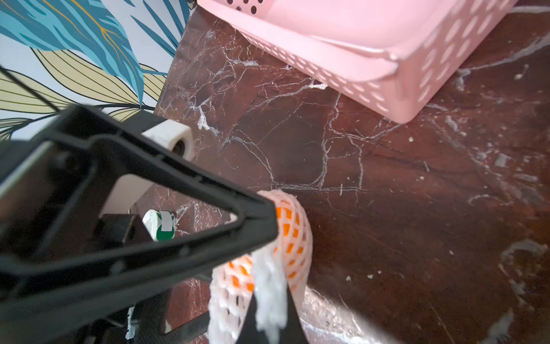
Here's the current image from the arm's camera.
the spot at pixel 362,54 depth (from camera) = 8.4 cm.
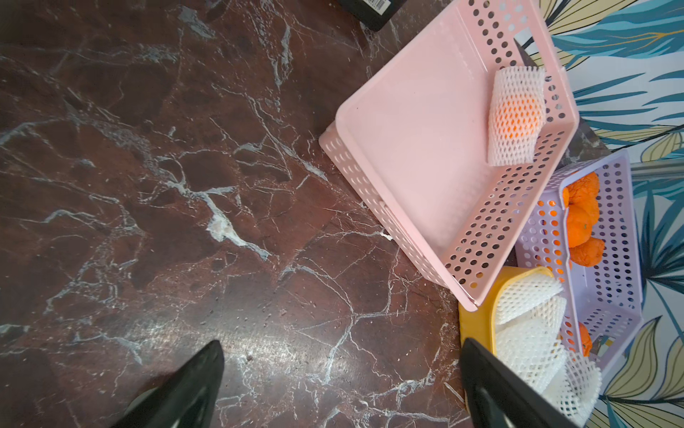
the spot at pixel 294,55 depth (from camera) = 26.4 cm.
